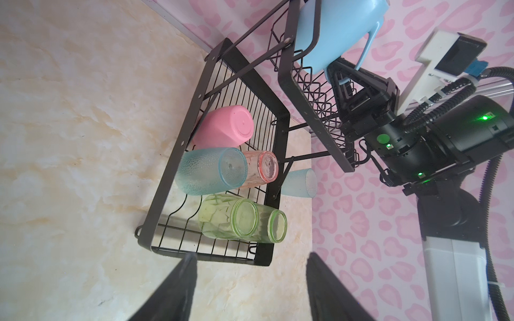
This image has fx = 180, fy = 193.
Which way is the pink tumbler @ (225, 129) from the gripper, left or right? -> Left.
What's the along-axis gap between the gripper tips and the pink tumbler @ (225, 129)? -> 226 millimeters.
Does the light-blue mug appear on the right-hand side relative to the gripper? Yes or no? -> Yes.
